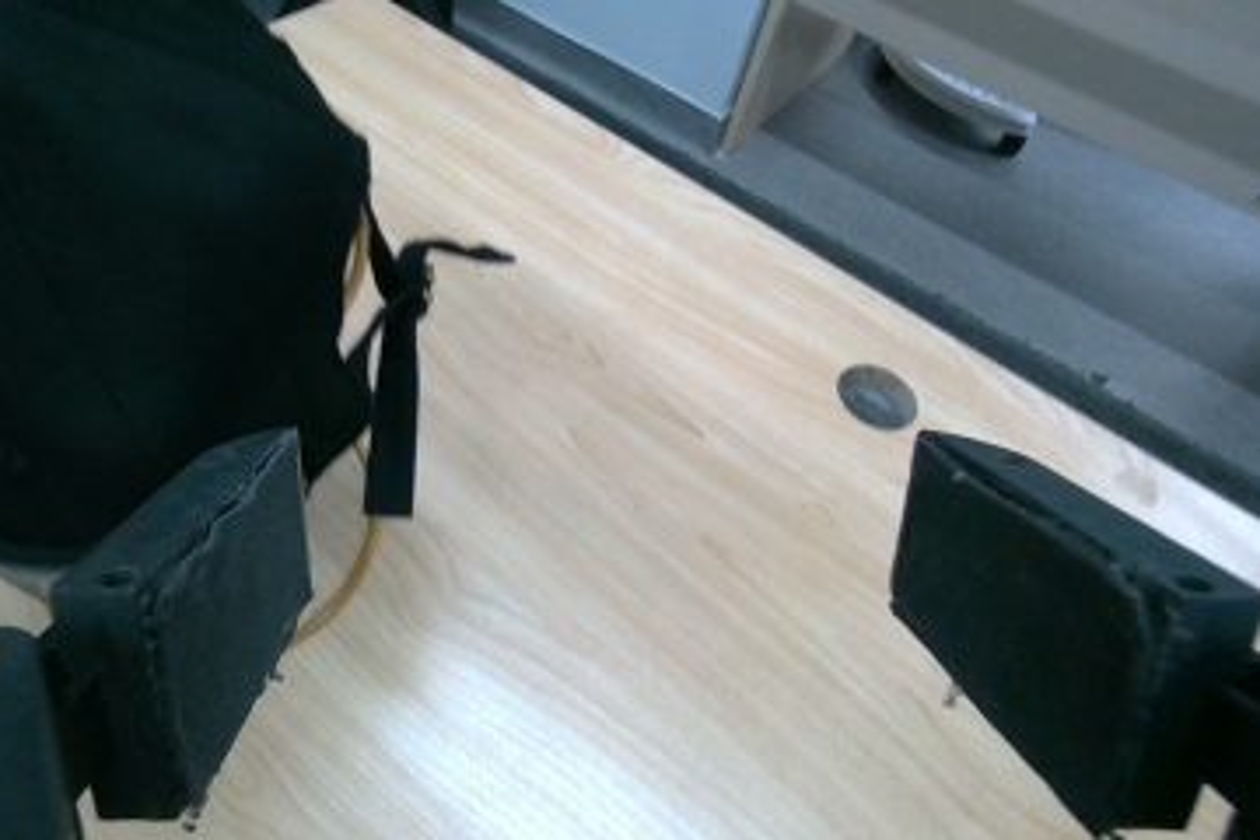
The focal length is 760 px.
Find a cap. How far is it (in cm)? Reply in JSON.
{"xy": [57, 246], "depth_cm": 15.7}
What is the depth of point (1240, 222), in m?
1.685
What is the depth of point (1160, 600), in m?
0.060
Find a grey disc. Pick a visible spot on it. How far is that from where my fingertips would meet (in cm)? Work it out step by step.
Where the fingertips would meet: at (593, 478), depth ≈ 11.2 cm
Grey disc: at (876, 397), depth ≈ 46.0 cm
Forward = object depth - fingertip depth = 46.0 - 11.2 = 34.8 cm
Right of the fingertips ≈ 20.0 cm
Down from the fingertips ≈ -2.3 cm
Total distance = √(forward² + right² + down²) = √(34.8² + 20.0² + (-2.3)²) = 40.2 cm
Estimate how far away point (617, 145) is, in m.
0.577
